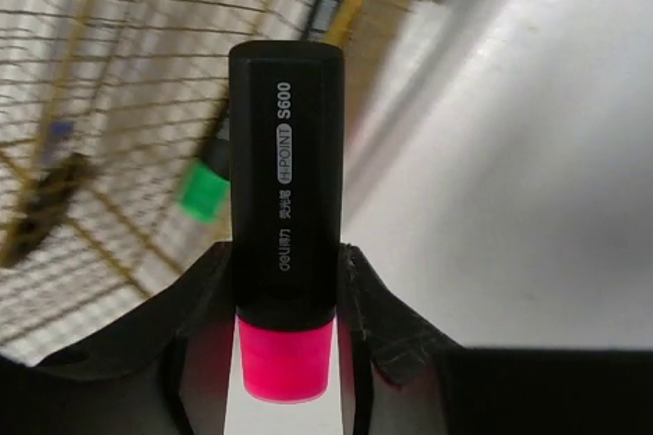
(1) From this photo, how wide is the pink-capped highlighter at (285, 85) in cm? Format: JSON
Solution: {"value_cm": 2.6}
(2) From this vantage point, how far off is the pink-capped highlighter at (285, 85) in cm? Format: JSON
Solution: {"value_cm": 11.3}
